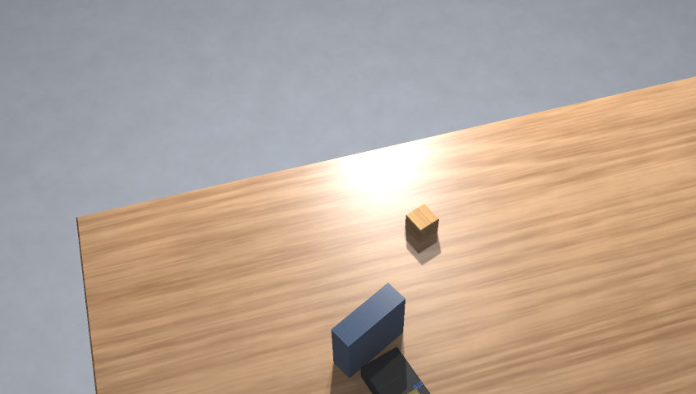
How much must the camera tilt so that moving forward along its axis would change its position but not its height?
54°.

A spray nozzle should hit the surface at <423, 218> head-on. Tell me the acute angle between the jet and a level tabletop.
90°.

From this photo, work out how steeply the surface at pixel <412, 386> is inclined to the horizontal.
0°.

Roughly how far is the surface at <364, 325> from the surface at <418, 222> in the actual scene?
161 millimeters.

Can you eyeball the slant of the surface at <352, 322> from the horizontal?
0°.

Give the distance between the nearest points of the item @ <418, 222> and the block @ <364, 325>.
95 millimeters.

